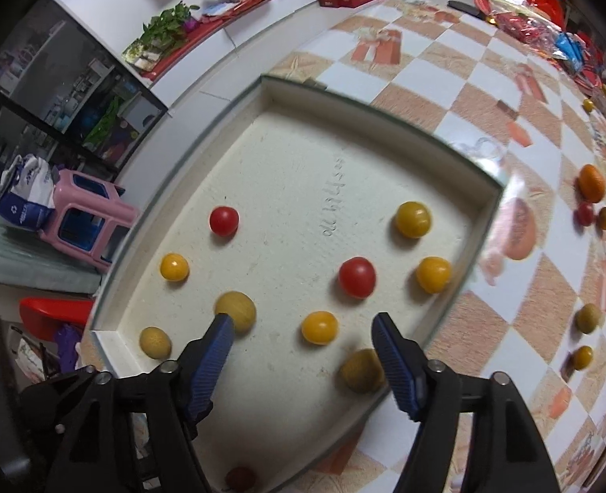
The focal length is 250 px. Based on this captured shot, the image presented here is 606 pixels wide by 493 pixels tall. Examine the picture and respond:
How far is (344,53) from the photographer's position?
0.208 metres

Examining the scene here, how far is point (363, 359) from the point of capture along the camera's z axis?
0.400 feet

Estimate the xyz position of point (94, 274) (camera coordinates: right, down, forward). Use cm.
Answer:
(-113.3, 14.2, 97.0)

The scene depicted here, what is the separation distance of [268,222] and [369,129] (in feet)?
0.336

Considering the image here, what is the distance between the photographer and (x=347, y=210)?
0.163m

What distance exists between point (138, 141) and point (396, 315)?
152.8 centimetres

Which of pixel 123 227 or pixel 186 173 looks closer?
pixel 186 173

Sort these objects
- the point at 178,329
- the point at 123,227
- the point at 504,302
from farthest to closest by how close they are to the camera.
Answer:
the point at 123,227 → the point at 178,329 → the point at 504,302

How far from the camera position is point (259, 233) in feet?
0.569

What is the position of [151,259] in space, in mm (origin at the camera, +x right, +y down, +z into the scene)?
(-141, 11, 197)

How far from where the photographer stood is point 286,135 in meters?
0.190

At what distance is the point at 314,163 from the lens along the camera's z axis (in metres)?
0.177

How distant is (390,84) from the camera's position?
18.9 cm

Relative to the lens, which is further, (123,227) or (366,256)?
(123,227)

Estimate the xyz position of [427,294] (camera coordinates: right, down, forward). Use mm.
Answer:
(79, 30, 139)

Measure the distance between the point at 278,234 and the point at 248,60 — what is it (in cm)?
149.0

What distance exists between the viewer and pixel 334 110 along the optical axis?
168 millimetres

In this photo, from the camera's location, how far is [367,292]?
0.134 metres

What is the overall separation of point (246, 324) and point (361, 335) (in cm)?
7.2

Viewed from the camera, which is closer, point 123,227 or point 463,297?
point 463,297

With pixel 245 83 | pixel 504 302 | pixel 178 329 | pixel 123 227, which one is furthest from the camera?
pixel 245 83

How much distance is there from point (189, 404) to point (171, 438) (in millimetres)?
18

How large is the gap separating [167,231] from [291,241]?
120 millimetres
